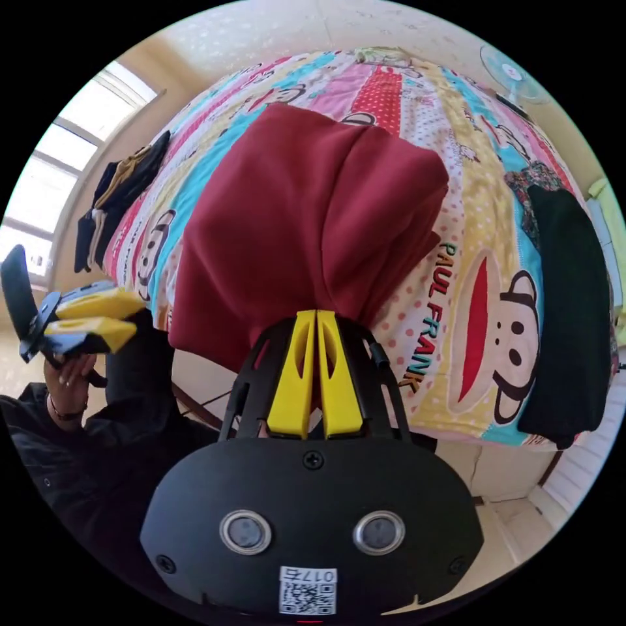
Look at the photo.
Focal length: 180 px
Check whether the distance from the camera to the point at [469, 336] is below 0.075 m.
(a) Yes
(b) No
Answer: (b)
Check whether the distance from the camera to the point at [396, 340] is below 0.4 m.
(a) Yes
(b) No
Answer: (a)
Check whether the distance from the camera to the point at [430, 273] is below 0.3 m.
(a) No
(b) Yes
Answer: (b)
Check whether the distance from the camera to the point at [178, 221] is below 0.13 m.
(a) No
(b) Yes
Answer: (a)
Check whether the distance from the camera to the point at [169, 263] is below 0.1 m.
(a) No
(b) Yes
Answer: (a)
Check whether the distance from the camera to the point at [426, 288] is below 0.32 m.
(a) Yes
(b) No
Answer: (a)
